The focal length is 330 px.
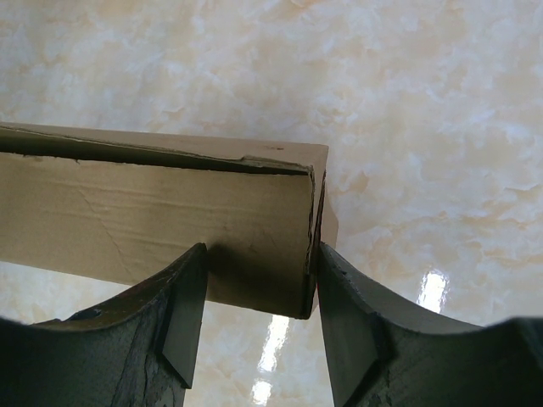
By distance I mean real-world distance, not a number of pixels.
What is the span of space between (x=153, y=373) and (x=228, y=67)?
0.346 m

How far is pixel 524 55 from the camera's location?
0.299m

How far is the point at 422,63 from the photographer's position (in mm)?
318

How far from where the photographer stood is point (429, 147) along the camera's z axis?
1.006 feet

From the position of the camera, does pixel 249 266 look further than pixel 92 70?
No

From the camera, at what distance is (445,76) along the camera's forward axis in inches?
12.27

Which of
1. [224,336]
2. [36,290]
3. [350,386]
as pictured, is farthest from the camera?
[36,290]

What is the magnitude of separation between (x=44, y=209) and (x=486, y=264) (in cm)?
32.7

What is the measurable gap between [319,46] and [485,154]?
0.631 feet

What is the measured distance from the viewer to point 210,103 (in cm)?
36.1

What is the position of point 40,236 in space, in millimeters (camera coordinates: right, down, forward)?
(-120, 16, 171)

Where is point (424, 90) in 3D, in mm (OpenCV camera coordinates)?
(146, -111, 314)

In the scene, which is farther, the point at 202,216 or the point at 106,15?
the point at 106,15

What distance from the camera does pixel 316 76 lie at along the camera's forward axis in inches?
13.37

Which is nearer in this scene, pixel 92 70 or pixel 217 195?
pixel 217 195

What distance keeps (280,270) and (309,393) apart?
0.710 feet

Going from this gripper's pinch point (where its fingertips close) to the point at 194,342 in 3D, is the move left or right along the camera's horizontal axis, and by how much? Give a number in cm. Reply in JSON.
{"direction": "left", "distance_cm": 2.5}

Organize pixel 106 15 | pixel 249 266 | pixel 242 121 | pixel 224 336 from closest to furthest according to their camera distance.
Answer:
pixel 249 266 → pixel 224 336 → pixel 242 121 → pixel 106 15

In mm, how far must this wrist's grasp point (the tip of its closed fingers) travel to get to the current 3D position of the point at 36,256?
121

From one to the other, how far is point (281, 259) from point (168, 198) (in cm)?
5.9

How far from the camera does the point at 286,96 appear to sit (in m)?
0.344

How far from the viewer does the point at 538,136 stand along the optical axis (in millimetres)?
288

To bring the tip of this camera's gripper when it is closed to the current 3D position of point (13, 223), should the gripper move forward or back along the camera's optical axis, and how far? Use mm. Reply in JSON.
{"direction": "forward", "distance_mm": 27}

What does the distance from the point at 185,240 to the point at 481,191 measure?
0.876 feet

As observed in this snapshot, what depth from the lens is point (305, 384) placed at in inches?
11.91

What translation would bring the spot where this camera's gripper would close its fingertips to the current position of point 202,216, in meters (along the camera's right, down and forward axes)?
(-0.027, -0.015, 0.001)

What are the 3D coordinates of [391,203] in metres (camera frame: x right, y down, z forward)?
(0.111, -0.003, 0.307)
